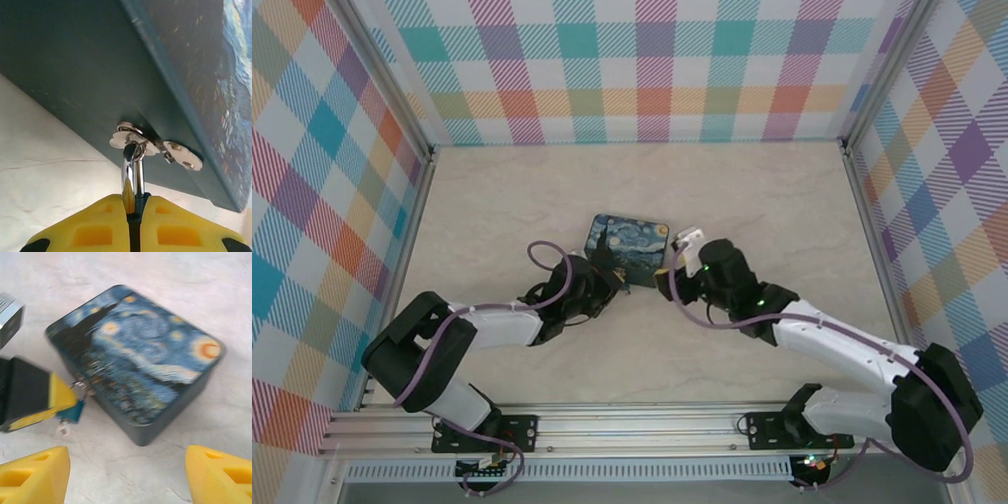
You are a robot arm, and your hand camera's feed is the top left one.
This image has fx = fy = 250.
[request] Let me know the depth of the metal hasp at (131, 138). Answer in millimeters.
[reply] 95 millimeters
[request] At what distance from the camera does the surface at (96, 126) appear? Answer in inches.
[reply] 4.3 inches
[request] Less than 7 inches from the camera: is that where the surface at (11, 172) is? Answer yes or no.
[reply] Yes
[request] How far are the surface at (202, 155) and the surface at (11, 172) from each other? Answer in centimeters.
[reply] 8.2 centimeters
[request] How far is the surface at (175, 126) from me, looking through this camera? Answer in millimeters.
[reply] 75 millimeters
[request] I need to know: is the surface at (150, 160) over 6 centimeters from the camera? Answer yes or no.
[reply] Yes
